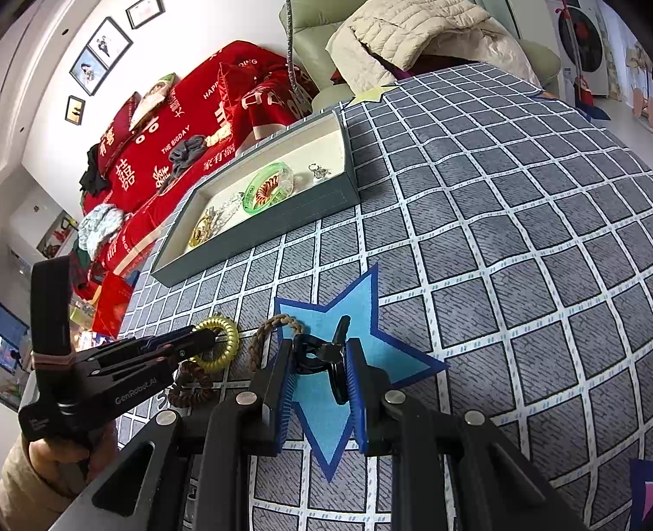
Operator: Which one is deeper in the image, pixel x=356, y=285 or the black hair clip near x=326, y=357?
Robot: Of the pair the black hair clip near x=326, y=357 and pixel x=356, y=285, the one farther out is pixel x=356, y=285.
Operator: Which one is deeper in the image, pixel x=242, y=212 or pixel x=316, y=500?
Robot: Of the pair pixel x=316, y=500 and pixel x=242, y=212, the one farther out is pixel x=242, y=212.
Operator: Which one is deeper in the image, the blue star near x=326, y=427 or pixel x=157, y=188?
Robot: Of the pair pixel x=157, y=188 and the blue star near x=326, y=427, the one farther out is pixel x=157, y=188.
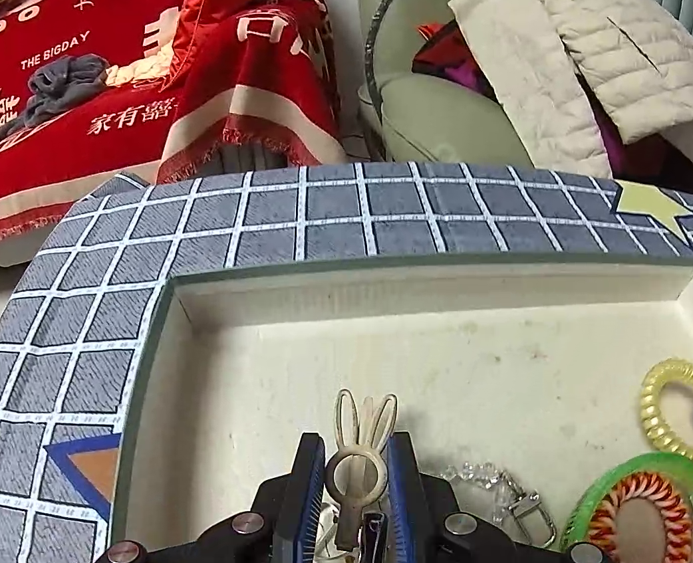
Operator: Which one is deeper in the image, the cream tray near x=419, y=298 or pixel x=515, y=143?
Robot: Of the pair pixel x=515, y=143 and the cream tray near x=419, y=298, the one farther out is pixel x=515, y=143.
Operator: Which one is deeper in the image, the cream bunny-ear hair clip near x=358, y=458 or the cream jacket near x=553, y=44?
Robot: Of the pair the cream jacket near x=553, y=44 and the cream bunny-ear hair clip near x=358, y=458, the one farther out is the cream jacket.
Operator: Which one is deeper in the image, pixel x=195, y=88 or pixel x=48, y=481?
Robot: Of the pair pixel x=48, y=481 and pixel x=195, y=88, the one farther out is pixel x=195, y=88.
